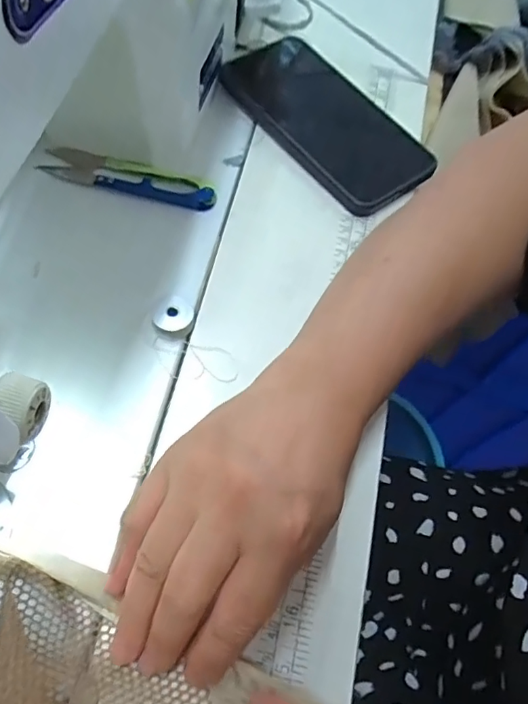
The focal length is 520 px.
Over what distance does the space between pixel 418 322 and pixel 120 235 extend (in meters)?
0.19

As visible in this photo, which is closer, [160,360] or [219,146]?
[160,360]

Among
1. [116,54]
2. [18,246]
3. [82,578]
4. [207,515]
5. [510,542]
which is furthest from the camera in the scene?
[510,542]

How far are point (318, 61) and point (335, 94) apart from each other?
0.04 metres

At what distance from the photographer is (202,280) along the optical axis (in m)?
0.33

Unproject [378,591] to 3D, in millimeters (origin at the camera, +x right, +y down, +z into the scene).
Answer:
(91, 193, 410)

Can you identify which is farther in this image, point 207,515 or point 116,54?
point 116,54

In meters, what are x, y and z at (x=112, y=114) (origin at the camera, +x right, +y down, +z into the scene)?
(-0.095, -0.146, 0.335)

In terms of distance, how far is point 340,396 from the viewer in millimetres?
256

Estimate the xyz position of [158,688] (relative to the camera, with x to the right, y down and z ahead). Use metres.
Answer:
(-0.046, 0.148, 0.216)

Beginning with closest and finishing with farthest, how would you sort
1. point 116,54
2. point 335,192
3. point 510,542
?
point 116,54 < point 335,192 < point 510,542

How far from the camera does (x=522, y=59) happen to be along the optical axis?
0.45 m

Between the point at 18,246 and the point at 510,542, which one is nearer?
the point at 18,246

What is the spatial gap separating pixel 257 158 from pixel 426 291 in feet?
0.58

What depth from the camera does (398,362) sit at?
27.4 centimetres

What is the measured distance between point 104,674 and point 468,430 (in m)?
0.78

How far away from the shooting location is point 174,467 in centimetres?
21.7

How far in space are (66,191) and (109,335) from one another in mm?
114

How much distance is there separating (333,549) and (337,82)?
13.62 inches

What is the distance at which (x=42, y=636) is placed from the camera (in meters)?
0.21

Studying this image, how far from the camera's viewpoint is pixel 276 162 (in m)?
0.39

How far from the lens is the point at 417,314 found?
28.2 cm

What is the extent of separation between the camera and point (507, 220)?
300 mm
